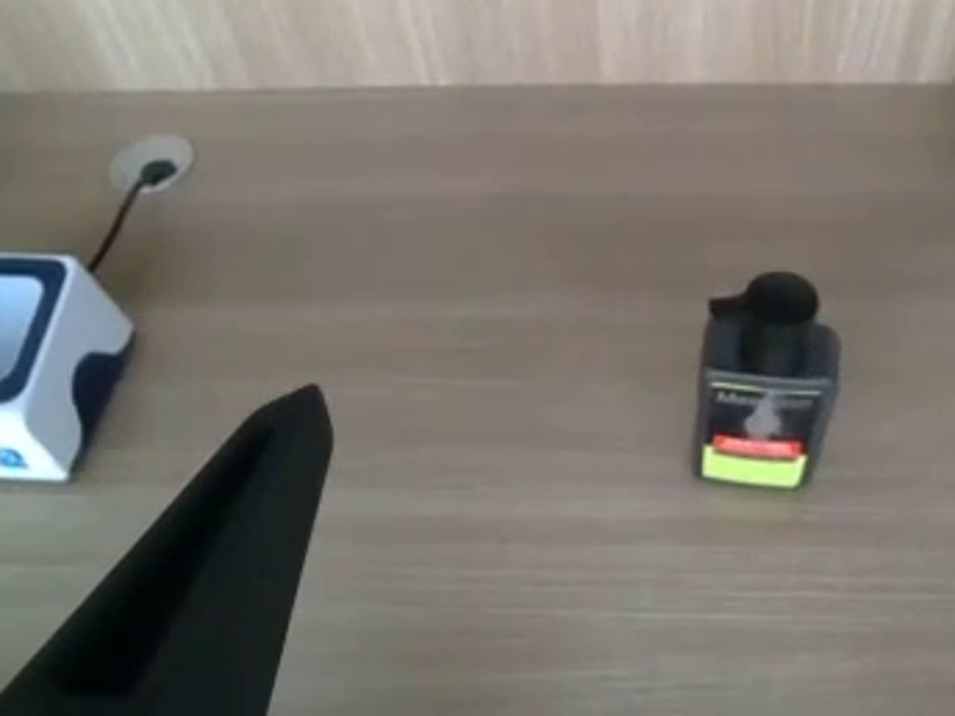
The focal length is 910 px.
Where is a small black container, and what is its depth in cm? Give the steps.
Pixel: (767, 389)
Endpoints: (702, 373), (837, 386)
Apparent size = sqrt((837 - 702)^2 + (386 - 373)^2) = 136 px
Actual size ≈ 5.9 cm
Depth = focal length * actual size / apparent size = 910 * 5.9 / 136 = 39.5 cm
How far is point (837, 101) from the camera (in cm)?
64.5
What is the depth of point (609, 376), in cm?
52.5
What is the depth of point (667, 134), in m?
0.63
